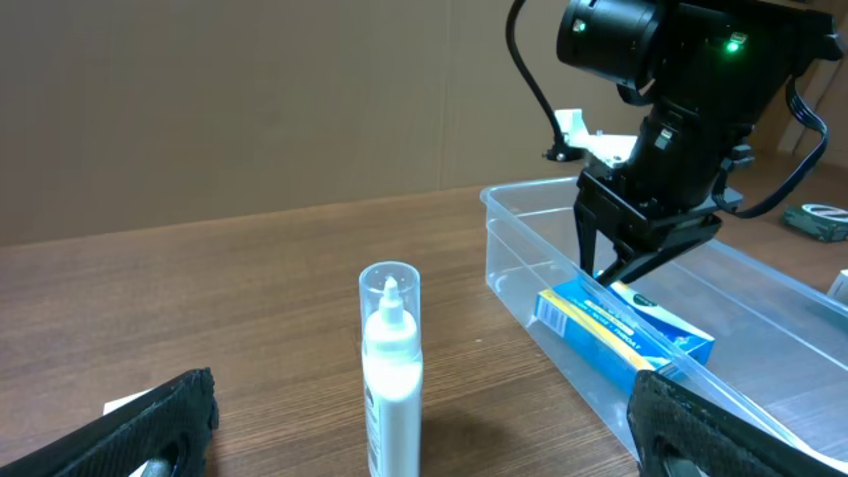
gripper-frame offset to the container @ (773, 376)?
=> Right by 25.0cm, then down by 15.1cm, then forward by 16.1cm.
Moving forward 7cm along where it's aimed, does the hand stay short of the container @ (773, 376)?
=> Yep.
